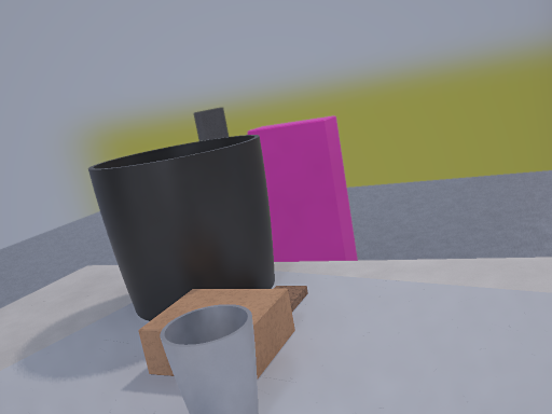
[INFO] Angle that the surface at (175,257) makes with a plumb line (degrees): 5
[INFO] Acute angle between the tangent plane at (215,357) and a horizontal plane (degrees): 85
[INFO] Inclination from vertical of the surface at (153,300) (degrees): 6
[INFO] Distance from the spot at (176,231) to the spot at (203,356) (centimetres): 17
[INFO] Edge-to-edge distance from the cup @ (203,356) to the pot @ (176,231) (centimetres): 12
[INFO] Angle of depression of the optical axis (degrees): 12
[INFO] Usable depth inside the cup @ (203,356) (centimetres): 6
